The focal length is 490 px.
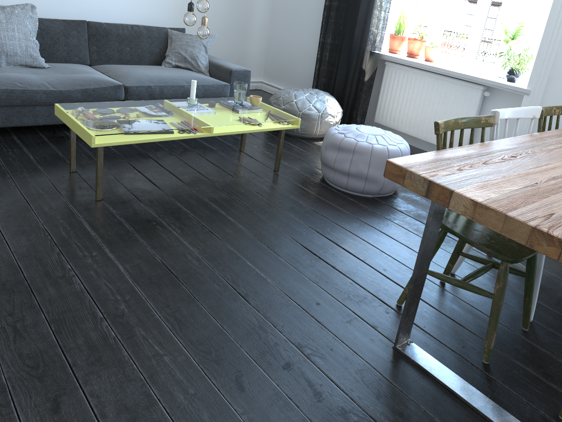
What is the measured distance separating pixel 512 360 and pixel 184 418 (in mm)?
1254

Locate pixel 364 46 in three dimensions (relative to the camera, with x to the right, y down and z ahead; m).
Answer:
(0.79, -1.53, 4.44)

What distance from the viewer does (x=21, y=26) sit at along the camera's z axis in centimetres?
346

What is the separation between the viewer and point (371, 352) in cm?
188

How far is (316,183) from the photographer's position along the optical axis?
3.33 m

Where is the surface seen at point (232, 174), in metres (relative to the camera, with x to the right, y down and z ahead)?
(-0.32, -0.25, 3.26)

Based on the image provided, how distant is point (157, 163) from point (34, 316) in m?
1.63

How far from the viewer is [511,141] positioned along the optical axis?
2151 mm

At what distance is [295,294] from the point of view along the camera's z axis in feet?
7.00

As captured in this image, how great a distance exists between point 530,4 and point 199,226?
10.8 ft

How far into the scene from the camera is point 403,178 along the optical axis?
1615 millimetres

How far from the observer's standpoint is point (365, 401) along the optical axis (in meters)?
1.67

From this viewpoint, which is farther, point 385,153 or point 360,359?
point 385,153

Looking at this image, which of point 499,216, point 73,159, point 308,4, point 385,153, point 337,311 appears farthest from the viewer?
point 308,4

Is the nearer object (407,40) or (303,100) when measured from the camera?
(303,100)

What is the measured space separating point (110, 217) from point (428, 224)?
1.59m

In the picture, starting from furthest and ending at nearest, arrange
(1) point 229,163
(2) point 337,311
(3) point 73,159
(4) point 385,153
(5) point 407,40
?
(5) point 407,40
(1) point 229,163
(4) point 385,153
(3) point 73,159
(2) point 337,311

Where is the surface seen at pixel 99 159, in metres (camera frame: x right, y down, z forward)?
(-0.95, -0.27, 2.54)

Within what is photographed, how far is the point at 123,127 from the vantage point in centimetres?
1065

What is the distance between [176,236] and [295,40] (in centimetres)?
357

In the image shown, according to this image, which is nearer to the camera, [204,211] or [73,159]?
[204,211]

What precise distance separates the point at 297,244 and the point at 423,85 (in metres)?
2.41

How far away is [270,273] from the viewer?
2257 mm
